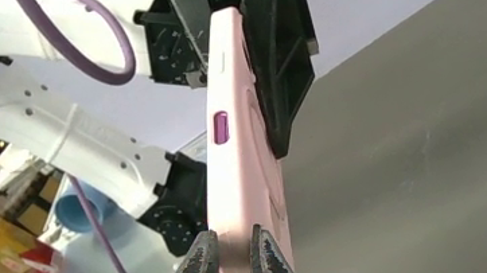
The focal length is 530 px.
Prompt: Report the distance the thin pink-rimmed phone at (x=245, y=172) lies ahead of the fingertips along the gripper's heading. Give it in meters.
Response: 0.028

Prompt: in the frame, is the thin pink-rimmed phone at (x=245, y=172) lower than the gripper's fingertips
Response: no

